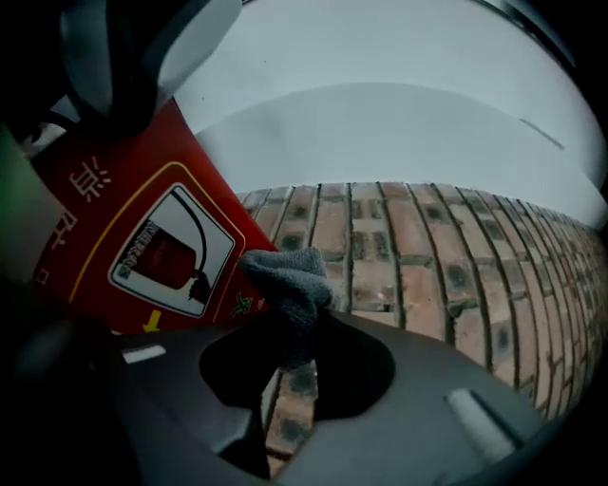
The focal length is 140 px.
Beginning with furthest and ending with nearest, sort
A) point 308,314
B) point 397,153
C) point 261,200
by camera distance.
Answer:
1. point 261,200
2. point 397,153
3. point 308,314

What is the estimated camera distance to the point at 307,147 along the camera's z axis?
248mm

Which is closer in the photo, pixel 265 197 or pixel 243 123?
pixel 243 123

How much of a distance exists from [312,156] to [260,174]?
127mm

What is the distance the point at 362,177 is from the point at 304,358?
0.299 metres

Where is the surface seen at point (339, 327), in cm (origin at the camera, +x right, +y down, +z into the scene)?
(2.2, 5.0, 7.3)

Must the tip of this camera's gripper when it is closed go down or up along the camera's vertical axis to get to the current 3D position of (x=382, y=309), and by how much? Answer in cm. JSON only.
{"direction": "down", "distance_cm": 2.4}

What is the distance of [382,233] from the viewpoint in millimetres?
190

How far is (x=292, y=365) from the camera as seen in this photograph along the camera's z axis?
0.079 meters

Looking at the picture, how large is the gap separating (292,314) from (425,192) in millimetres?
306

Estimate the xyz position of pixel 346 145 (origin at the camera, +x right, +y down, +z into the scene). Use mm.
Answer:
(82, -170, 231)

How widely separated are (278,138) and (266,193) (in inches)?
5.05

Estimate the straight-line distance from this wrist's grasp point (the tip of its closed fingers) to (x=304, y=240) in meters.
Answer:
0.121

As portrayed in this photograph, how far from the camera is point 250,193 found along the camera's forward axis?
1.155 ft

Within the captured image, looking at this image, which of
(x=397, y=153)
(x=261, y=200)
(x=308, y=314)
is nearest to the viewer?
(x=308, y=314)

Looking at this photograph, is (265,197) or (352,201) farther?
(265,197)

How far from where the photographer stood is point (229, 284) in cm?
9.9

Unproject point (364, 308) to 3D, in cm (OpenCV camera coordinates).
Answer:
(6.9, 7.6, 14.0)

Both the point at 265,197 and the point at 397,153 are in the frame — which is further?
the point at 265,197

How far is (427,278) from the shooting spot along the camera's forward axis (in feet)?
0.446

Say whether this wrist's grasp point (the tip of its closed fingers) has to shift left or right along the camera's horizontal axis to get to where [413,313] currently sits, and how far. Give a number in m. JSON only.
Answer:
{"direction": "right", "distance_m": 0.127}

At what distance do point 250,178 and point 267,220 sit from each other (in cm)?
13.9

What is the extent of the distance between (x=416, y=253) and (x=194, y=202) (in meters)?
0.234

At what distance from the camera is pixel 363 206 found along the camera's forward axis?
230mm

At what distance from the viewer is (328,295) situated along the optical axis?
0.319 ft

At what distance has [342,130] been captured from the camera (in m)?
0.215

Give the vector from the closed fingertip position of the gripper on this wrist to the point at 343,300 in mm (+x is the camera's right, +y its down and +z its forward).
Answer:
(55, 17, 45)
